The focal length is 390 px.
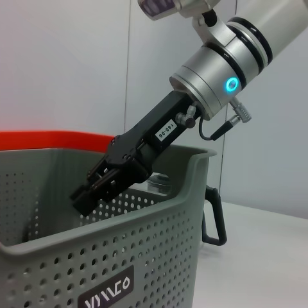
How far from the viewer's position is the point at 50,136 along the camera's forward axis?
0.529 m

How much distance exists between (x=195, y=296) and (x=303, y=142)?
0.551 meters

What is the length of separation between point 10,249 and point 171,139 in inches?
8.57

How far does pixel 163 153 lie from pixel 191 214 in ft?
0.354

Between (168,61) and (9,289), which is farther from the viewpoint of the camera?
(168,61)

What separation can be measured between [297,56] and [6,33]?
2.192ft

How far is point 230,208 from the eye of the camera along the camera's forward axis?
935mm

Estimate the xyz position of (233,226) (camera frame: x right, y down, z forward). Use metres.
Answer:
(0.161, 0.148, 0.791)

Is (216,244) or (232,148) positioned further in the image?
(232,148)

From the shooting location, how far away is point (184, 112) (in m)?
0.394

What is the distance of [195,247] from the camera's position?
397mm

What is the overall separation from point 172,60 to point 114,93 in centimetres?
18.6

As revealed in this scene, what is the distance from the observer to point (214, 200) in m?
0.611

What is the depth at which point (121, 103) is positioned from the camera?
0.675 meters

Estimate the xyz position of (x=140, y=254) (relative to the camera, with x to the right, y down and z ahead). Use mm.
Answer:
(-11, 80, 310)

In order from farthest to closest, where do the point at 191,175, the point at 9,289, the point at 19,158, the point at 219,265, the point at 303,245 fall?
the point at 303,245
the point at 219,265
the point at 19,158
the point at 191,175
the point at 9,289

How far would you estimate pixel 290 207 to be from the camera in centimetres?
93.8

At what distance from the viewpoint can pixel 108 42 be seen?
63.0 cm

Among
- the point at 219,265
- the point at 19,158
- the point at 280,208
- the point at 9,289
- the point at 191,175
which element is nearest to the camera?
the point at 9,289

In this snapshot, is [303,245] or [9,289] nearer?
[9,289]

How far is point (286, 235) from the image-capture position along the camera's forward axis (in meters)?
0.756

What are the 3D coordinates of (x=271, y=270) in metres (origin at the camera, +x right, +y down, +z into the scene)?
(0.178, 0.176, 0.590)

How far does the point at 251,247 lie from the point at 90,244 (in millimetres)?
482
